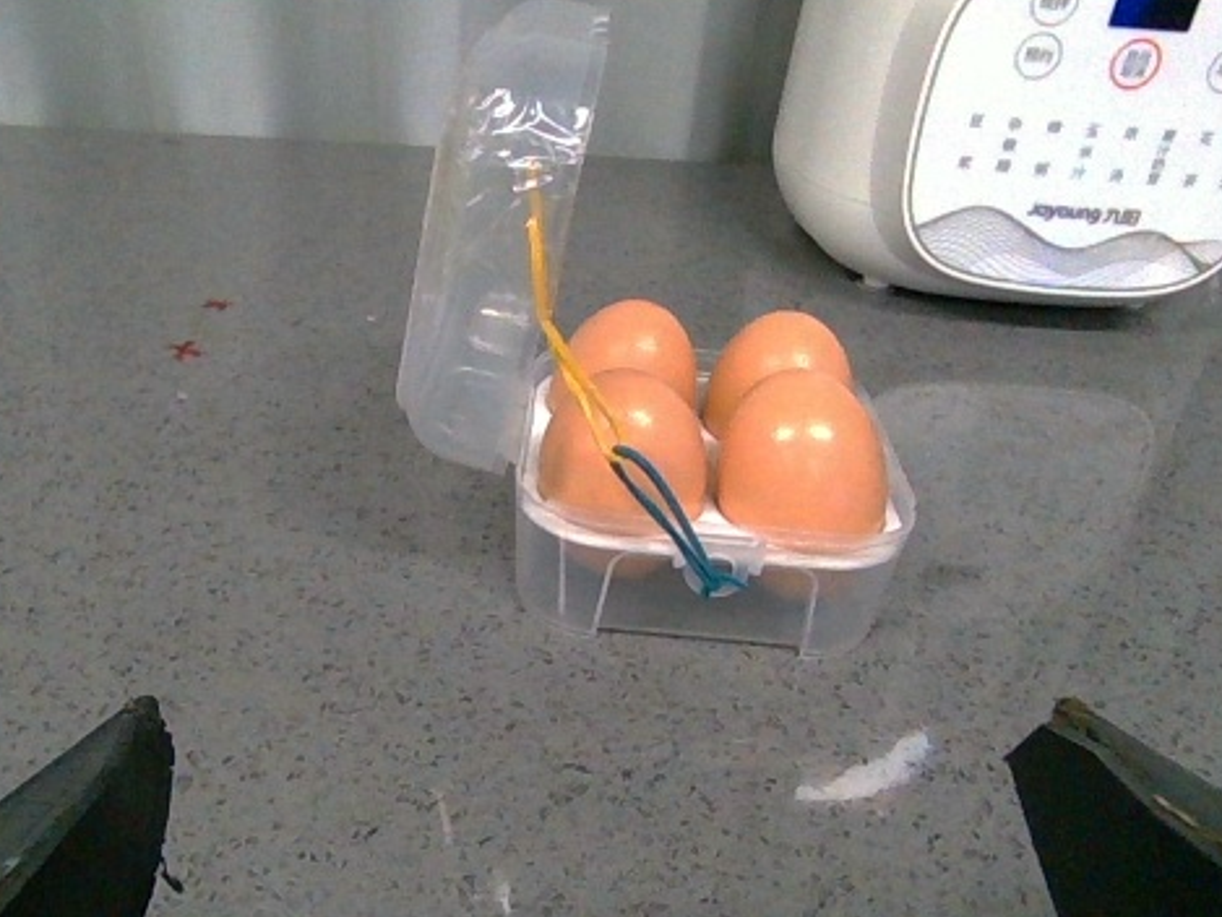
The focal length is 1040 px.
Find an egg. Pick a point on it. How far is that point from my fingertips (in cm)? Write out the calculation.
Where the fingertips would meet: pixel (592, 738), depth ≈ 10.2 cm
Egg: pixel (782, 339), depth ≈ 28.5 cm
Forward = object depth - fingertip depth = 28.5 - 10.2 = 18.3 cm
Right of the fingertips ≈ 6.9 cm
Down from the fingertips ≈ -7.1 cm
Distance = sqrt(forward^2 + right^2 + down^2) = sqrt(18.3^2 + 6.9^2 + (-7.1)^2) = 20.8 cm
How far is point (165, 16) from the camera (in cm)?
64.9
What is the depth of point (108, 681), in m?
0.243
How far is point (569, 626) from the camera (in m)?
0.267
